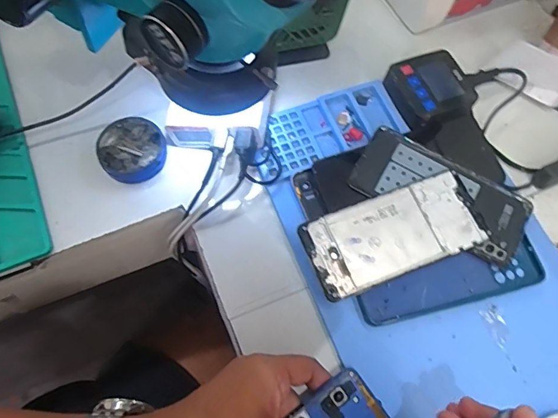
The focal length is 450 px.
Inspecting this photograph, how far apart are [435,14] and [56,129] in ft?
1.36

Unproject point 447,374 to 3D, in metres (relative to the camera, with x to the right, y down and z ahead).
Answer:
(0.132, 0.131, 0.362)

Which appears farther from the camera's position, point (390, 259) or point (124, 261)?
point (124, 261)

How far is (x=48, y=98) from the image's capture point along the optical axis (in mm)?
529

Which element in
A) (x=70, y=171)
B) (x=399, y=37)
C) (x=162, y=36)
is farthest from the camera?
(x=399, y=37)

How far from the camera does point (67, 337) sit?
1.07 meters

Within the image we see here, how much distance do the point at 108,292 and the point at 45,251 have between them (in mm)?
781

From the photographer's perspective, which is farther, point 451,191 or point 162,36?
point 451,191

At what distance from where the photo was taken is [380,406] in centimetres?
35.0

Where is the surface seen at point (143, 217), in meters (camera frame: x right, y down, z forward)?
(-0.123, 0.008, 0.410)

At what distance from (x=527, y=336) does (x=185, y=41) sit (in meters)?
0.35

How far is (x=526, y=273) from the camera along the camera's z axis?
400 mm

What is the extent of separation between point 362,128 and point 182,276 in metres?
0.77

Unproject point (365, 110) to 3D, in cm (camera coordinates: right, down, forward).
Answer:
(8.6, -9.8, 45.6)

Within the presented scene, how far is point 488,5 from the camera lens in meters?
0.53

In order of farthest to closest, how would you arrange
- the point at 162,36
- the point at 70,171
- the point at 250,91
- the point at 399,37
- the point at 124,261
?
the point at 399,37 → the point at 124,261 → the point at 70,171 → the point at 250,91 → the point at 162,36

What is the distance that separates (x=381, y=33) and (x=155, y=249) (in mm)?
345

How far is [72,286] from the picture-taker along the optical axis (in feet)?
1.54

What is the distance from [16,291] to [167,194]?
0.17 m

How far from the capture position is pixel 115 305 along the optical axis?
1096mm

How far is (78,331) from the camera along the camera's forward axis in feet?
3.53

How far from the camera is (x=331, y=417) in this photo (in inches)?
13.17

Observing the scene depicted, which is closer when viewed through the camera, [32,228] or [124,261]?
[32,228]
